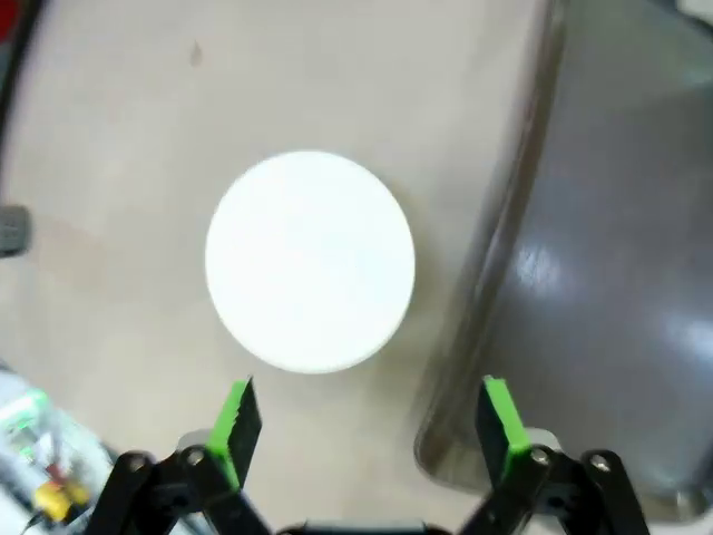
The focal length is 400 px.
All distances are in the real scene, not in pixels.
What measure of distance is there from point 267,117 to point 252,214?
8.1 centimetres

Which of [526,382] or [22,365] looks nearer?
[526,382]

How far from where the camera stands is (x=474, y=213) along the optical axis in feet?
0.769

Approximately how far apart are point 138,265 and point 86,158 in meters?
0.112

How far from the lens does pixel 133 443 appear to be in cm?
31.4

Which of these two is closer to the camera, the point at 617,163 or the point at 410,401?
the point at 617,163

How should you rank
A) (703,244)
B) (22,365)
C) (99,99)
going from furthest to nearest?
(22,365) > (99,99) > (703,244)

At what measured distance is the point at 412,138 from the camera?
0.234 metres

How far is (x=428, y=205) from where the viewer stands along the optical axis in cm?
23.9

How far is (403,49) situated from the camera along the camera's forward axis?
0.226m

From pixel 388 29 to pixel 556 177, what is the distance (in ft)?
0.461

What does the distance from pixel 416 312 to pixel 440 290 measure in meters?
0.021

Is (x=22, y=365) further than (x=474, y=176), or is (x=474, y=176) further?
(x=22, y=365)

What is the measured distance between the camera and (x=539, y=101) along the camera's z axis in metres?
0.210

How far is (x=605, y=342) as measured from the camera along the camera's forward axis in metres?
0.227

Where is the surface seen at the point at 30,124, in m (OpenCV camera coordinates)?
(-0.340, -0.156, 0.293)

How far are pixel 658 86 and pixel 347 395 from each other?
0.300 m

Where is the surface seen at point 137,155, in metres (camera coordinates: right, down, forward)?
(-0.174, -0.094, 0.271)

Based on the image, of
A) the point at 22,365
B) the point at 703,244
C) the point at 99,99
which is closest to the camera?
the point at 703,244

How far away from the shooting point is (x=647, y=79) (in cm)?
19.6

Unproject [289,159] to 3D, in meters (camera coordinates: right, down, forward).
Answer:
(-0.038, -0.060, 0.200)

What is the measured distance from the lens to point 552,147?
0.217m

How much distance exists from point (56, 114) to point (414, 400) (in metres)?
0.403
